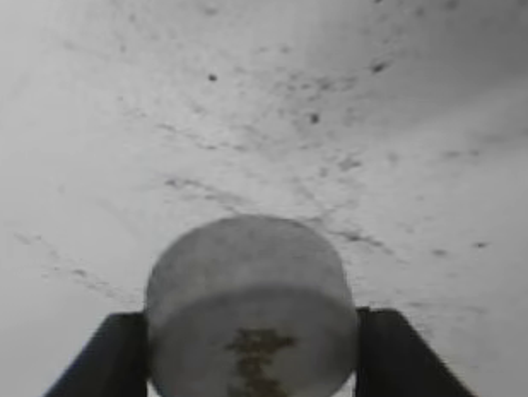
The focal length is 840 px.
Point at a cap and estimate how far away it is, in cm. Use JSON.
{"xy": [252, 322], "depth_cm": 11.3}
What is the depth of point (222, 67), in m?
0.162
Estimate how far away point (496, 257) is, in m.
0.176
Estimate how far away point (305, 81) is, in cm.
16.1
